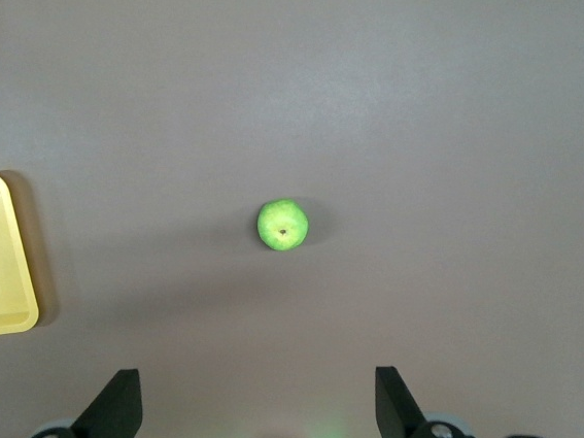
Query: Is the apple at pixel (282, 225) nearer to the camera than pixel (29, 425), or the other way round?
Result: Of pixel (29, 425) and the apple at pixel (282, 225), the camera is closer to the apple at pixel (282, 225).
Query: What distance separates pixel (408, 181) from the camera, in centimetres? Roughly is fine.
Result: From the viewpoint of this photo, pixel (408, 181) is 64 centimetres away.
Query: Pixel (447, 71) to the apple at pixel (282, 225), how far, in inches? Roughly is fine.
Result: Taking depth into account, pixel (447, 71) and the apple at pixel (282, 225) are 13 inches apart.
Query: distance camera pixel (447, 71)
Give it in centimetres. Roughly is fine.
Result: The camera sees pixel (447, 71) at a depth of 61 centimetres.
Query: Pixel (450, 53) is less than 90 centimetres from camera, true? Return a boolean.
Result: true
